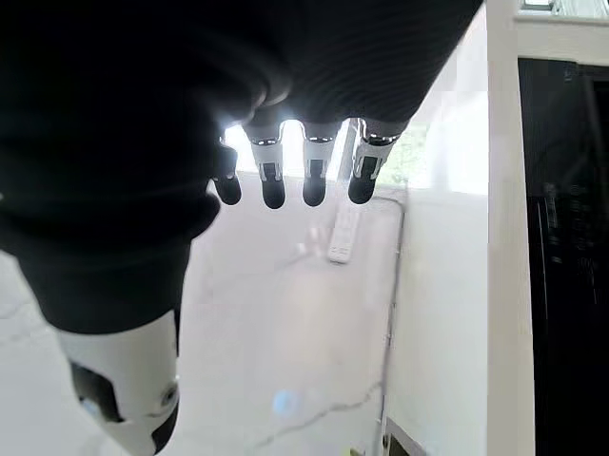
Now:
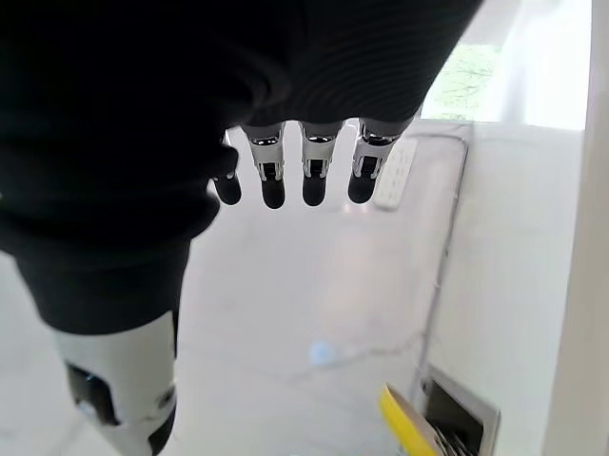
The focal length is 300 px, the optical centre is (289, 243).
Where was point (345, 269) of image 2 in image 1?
[304, 322]
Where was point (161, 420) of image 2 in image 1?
on the gripper
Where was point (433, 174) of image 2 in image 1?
[377, 231]
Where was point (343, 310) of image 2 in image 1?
[304, 365]
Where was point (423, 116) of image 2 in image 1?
hidden
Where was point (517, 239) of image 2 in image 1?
[453, 298]
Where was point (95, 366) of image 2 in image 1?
on the gripper
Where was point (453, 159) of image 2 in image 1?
[393, 218]
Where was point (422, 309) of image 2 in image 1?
[377, 359]
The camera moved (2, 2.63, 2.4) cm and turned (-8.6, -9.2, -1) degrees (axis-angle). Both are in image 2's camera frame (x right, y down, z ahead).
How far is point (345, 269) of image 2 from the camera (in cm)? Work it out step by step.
Same point in image 1: (304, 322)
Lens distortion: small
Corrected for the turn = (304, 322) rotated by (8.6, 9.2, 1) degrees = (351, 277)
Disparity in y = 277 - 269 = 8 px, too small to triangulate
Depth ~ 82.9 cm
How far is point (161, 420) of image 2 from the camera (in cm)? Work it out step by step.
Same point in image 1: it moves with the camera, so can't triangulate
Depth ~ 8.2 cm
